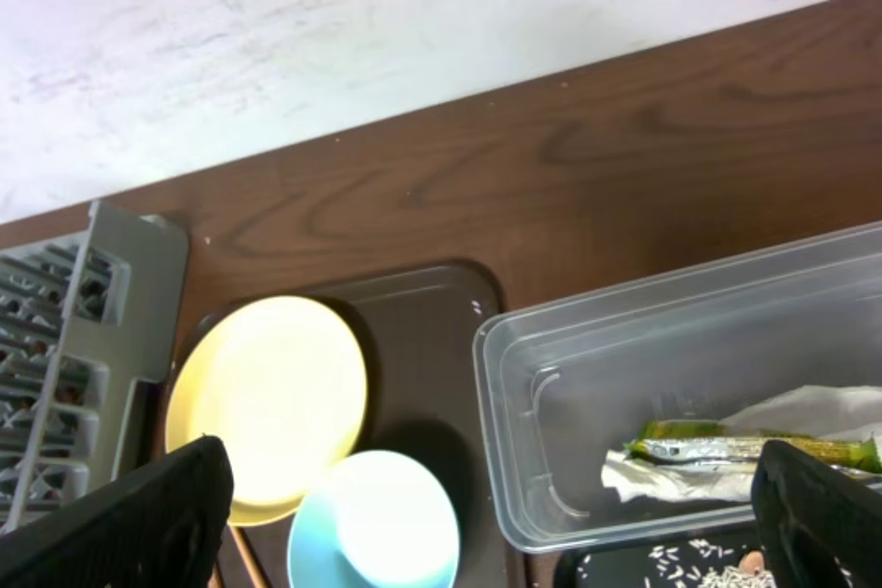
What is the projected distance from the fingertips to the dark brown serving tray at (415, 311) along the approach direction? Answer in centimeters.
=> 33.1 centimeters.
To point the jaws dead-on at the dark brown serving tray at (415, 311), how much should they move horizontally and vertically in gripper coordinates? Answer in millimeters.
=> Left by 61 millimeters, down by 131 millimeters.
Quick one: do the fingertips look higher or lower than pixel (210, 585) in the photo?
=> Higher.
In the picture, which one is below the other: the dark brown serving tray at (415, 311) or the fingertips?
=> The fingertips.
